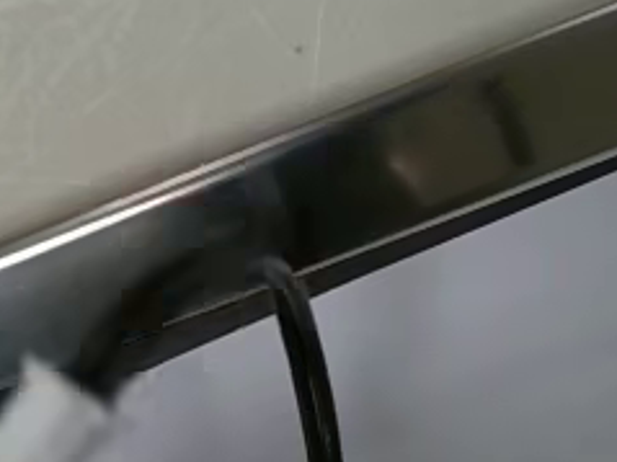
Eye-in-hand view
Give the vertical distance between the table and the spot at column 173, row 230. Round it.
Around 0.03 m
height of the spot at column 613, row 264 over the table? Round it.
Around 0.00 m
